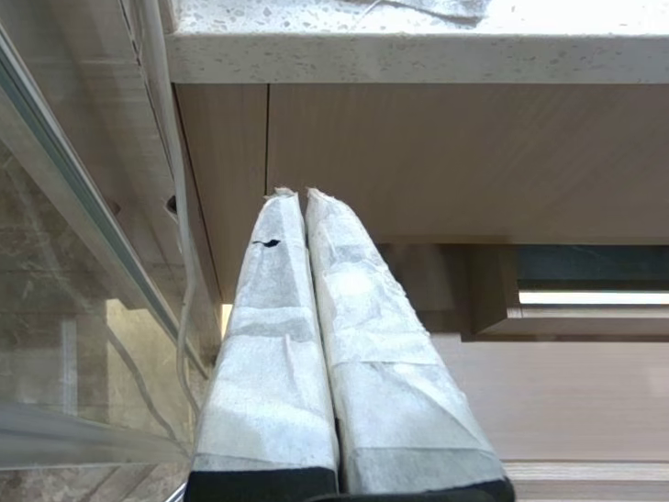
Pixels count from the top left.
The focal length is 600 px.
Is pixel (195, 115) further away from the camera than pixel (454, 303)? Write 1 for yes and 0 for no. 0
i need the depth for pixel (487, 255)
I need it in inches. around 31.5 inches
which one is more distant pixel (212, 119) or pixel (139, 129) pixel (212, 119)
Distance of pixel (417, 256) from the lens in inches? around 34.3 inches
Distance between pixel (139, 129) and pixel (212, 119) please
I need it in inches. around 3.6 inches
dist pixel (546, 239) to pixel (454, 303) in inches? around 8.9 inches
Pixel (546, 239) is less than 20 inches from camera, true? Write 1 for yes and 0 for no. 0
